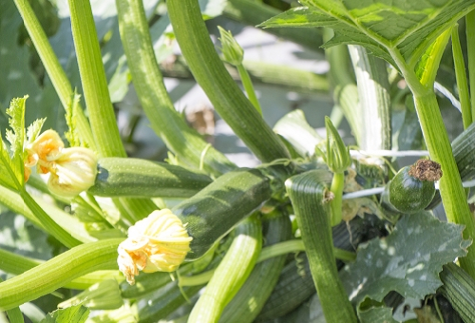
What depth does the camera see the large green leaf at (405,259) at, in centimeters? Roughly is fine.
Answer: The large green leaf at (405,259) has a depth from the camera of 92 cm.
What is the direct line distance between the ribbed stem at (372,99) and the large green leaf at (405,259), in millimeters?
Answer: The straight-line distance between the ribbed stem at (372,99) and the large green leaf at (405,259) is 209 mm.
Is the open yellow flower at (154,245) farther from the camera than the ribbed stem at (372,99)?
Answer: no
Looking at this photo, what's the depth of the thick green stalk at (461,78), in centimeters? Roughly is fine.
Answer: The camera sees the thick green stalk at (461,78) at a depth of 91 cm.
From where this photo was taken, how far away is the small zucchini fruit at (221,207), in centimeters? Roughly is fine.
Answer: From the lens, the small zucchini fruit at (221,207) is about 90 cm away.
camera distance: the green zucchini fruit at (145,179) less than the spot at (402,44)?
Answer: no
